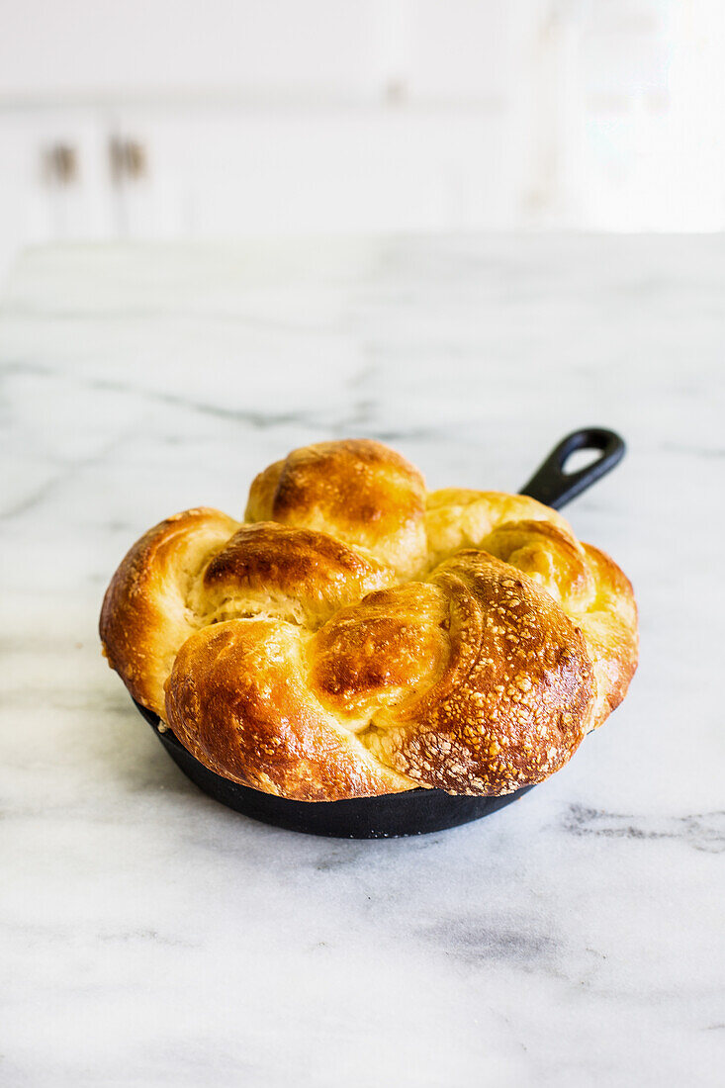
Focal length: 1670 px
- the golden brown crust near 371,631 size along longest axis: 0.182 m
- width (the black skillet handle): 0.023 m
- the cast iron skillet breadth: 0.176 m
